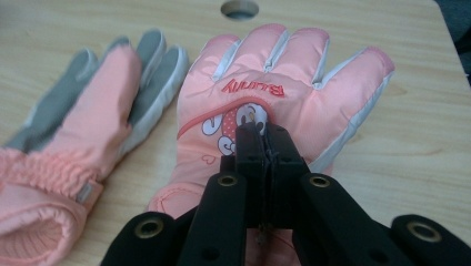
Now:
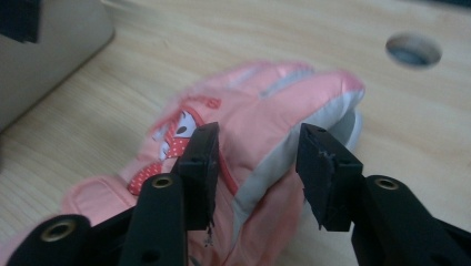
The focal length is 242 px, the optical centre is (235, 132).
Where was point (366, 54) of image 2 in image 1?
[205, 16]
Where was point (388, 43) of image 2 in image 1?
[223, 7]
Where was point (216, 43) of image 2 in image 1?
[79, 27]
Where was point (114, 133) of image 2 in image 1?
out of view
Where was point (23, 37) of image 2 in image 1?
moved
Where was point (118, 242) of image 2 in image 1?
on the gripper
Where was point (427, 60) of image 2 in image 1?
[249, 14]
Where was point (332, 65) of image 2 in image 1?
[179, 28]
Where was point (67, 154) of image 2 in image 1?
out of view
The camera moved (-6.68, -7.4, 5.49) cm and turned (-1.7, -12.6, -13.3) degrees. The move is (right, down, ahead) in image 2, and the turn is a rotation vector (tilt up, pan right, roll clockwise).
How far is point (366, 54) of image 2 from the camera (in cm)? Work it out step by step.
Match in image 1: (205, 16)
Lens distortion: small
Corrected for the turn = (205, 16) rotated by (1.7, 12.6, 13.3) degrees = (287, 8)
Parallax in x = 287 - 366 = -79 px
Pixels from centre = 287 - 235 = 52 px
Depth = (focal length * move right - pixels from centre * move ahead) / parallax = (242 * (-6.68) - 52 * 5.49) / (-79) = (-1616.56 - 285.48) / (-79) = -1902.04 / (-79) = 24.1 cm
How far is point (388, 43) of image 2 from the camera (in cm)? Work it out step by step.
Match in image 1: (223, 7)
Lens distortion: small
Corrected for the turn = (223, 7) rotated by (1.7, 12.6, 13.3) degrees = (308, 1)
Parallax in x = 308 - 388 = -80 px
Pixels from centre = 308 - 235 = 73 px
Depth = (focal length * move right - pixels from centre * move ahead) / parallax = (242 * (-6.68) - 73 * 5.49) / (-80) = (-1616.56 - 400.77) / (-80) = -2017.33 / (-80) = 25.2 cm
